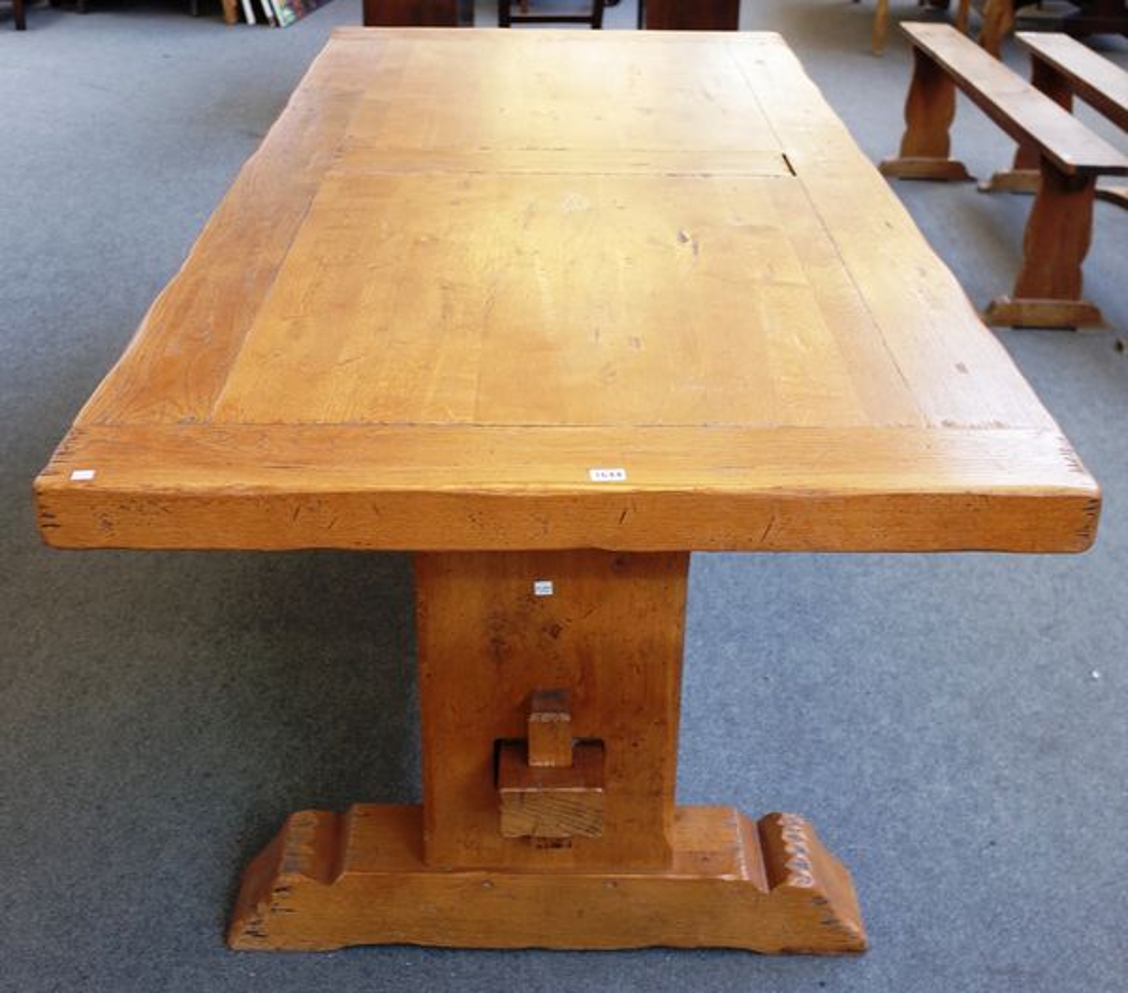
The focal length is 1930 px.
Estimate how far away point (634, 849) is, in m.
1.978
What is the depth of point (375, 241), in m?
2.015
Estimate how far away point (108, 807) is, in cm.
217.8
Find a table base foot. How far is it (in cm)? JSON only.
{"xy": [549, 907], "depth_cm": 198.4}
